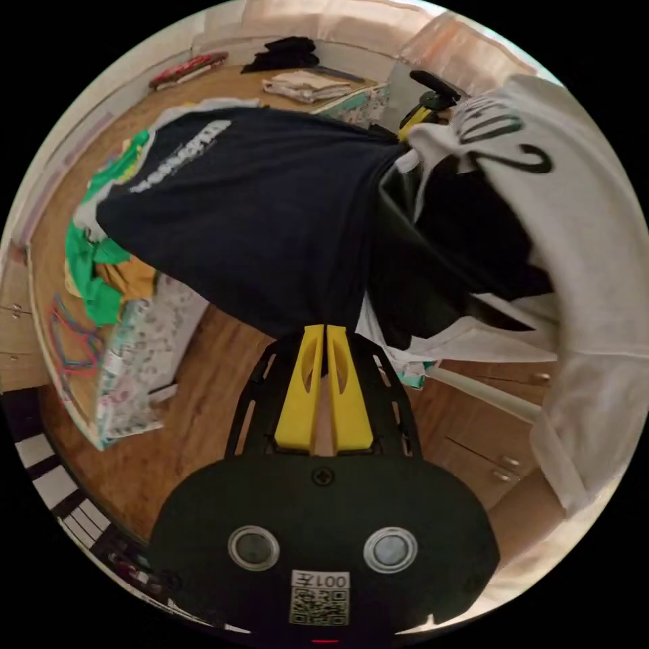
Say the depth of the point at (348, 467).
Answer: 4.8 centimeters
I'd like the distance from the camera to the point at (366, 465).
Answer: 4.8 centimeters
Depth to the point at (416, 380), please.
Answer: 45.5 centimeters
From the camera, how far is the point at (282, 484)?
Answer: 4.3 centimeters
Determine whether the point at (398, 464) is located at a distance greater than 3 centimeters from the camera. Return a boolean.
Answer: True
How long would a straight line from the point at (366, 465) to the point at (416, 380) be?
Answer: 47.0 centimeters
